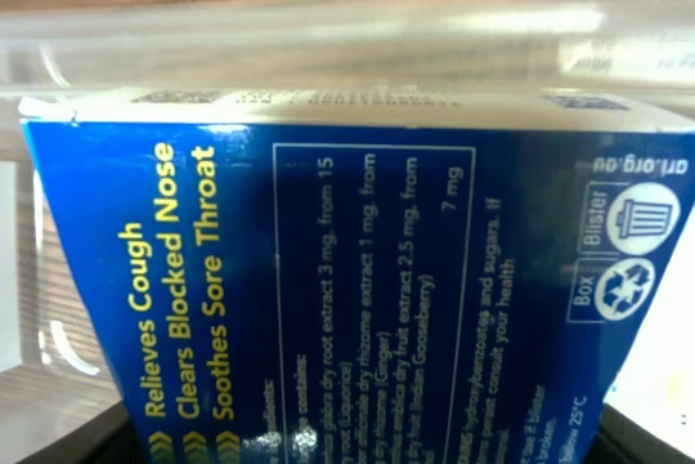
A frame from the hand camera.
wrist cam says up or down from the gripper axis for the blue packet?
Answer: up
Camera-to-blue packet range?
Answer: 50mm
